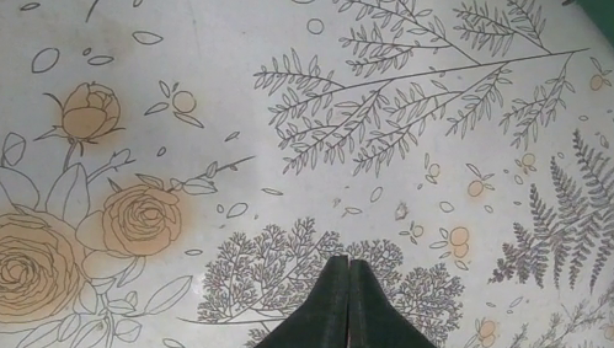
I'm trying to tell which is farther from the camera, the point at [546, 289] or the point at [223, 81].
point at [546, 289]

As seen in the photo, which lies farther from the camera: the point at [25, 38] or the point at [359, 67]?
point at [359, 67]

How far into the scene is the point at [399, 214], counting from the camera (inches)? A rough figure will do. Leave out the unit.
9

Depth reading at the point at [123, 324] (inches)? A rough figure will do. Leave out the unit.
8

depth from camera for the point at [458, 198]
Use inches. A rough figure will do. Leave out the unit.
9

Let me check the distance from the point at [223, 81] to the point at [359, 67]. Use inches. A rough figure will do. Leave out the unit.
2

What's the spatial distance between the point at [123, 324] and the point at [399, 214] (inches)? A rough figure will do. Leave out the unit.
5

Distance between the point at [25, 38] and the point at [546, 289] please
Use inches. A rough figure will do. Leave out the unit.
10

